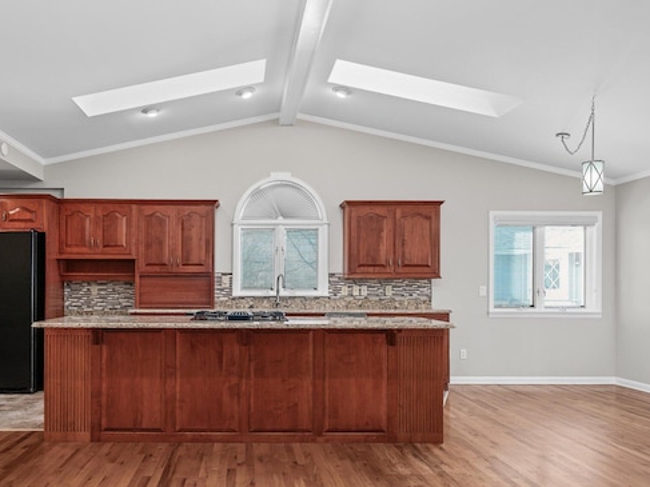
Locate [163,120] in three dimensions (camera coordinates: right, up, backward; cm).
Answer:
(-178, 135, -647)

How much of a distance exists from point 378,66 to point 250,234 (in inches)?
106

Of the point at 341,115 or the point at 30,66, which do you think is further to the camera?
the point at 341,115

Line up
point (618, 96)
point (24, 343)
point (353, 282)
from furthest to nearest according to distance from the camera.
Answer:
1. point (353, 282)
2. point (24, 343)
3. point (618, 96)

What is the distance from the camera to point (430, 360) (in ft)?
14.6

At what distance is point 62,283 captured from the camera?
686cm

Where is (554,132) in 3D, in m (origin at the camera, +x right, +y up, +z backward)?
(2.32, 1.12, -6.20)

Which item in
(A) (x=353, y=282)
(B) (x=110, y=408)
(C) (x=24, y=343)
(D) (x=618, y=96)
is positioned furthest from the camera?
(A) (x=353, y=282)

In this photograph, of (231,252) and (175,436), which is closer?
(175,436)

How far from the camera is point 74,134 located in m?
6.20

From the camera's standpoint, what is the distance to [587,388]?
22.9 ft

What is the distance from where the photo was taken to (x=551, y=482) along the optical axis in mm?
3680

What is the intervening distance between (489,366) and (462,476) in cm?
372

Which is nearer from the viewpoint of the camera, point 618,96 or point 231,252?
point 618,96

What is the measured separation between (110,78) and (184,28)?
3.38 ft

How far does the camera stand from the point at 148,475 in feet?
11.8

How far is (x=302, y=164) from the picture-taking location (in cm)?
724

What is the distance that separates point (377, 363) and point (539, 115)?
300 centimetres

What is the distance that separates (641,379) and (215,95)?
5643mm

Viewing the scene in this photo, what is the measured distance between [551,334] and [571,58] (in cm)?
388

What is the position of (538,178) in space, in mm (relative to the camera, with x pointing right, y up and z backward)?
(2596, 796, -7441)

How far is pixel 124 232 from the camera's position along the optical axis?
6.69 meters

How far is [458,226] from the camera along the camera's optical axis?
733cm
